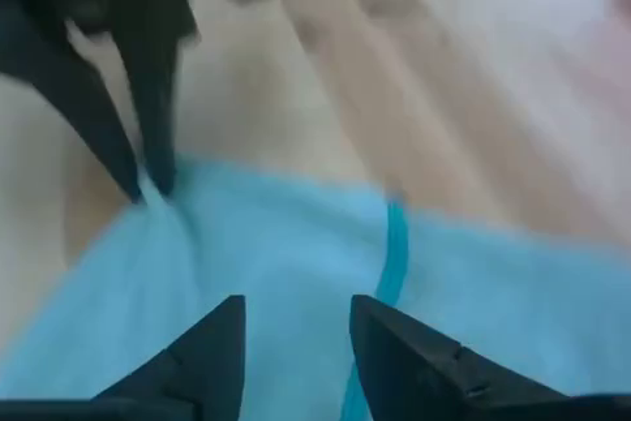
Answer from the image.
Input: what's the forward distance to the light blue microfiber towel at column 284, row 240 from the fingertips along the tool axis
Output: Close to 0.066 metres.
